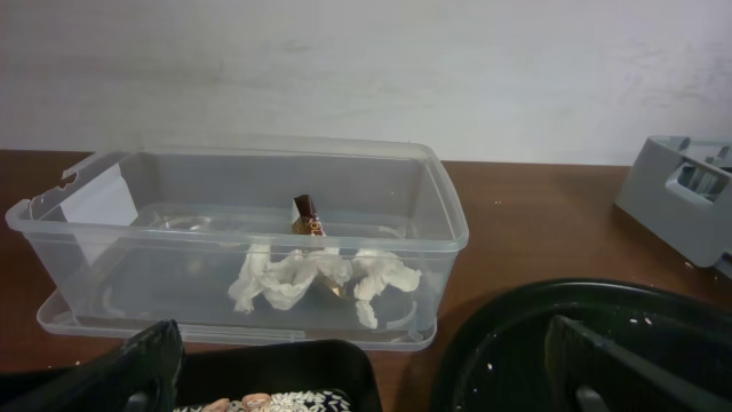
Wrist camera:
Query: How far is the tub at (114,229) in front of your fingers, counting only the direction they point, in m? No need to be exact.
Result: The tub at (114,229): 0.14 meters.
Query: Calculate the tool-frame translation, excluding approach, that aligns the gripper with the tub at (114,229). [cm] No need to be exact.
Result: Shift 16 centimeters left and 5 centimeters down.
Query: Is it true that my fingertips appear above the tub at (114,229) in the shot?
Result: No.
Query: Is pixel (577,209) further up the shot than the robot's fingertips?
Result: Yes.
